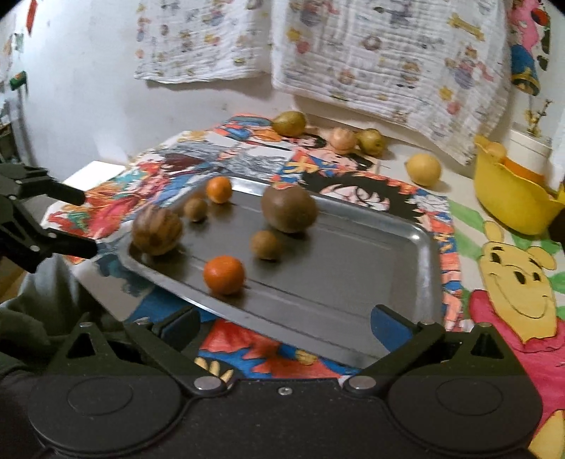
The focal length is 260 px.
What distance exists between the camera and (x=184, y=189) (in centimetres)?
34.8

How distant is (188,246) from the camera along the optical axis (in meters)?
0.261

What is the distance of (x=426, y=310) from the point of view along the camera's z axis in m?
0.195

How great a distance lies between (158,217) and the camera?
0.222m

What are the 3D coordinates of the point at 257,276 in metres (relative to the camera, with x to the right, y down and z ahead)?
(-0.025, 0.030, 0.237)

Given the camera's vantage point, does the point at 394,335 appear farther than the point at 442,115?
No

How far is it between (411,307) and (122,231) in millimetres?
327

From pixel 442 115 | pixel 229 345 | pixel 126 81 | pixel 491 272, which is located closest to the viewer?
pixel 229 345

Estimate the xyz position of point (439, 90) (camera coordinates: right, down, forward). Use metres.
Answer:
(0.280, -0.278, 0.361)

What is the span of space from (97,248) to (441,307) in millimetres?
302

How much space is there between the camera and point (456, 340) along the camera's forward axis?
2.76 inches

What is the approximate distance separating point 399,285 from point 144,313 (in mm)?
231

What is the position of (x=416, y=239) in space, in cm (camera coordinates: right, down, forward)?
(15.1, -0.4, 27.8)

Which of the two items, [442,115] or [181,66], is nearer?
[442,115]

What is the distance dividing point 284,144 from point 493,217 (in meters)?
0.409

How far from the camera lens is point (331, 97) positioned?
45.7 centimetres

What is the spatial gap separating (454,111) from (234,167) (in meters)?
0.411

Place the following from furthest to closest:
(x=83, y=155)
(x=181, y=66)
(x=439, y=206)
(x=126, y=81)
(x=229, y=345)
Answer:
(x=83, y=155) → (x=126, y=81) → (x=181, y=66) → (x=439, y=206) → (x=229, y=345)

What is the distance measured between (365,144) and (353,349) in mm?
392

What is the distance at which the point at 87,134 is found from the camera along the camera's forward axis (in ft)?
3.180

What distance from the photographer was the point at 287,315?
0.205 m

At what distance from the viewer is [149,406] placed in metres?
0.043

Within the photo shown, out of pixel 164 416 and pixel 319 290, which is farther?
pixel 319 290
